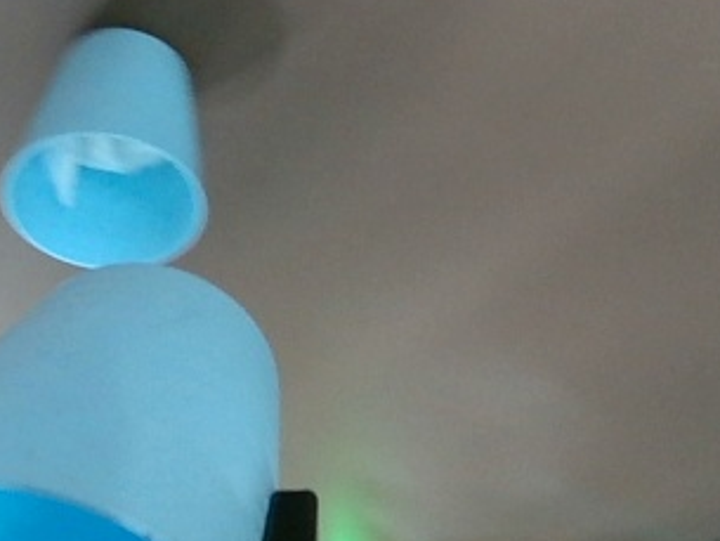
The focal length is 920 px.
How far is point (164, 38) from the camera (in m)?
0.402
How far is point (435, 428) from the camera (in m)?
0.654
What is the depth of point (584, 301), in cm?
55.3
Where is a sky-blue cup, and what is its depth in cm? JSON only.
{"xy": [102, 185], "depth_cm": 38.2}
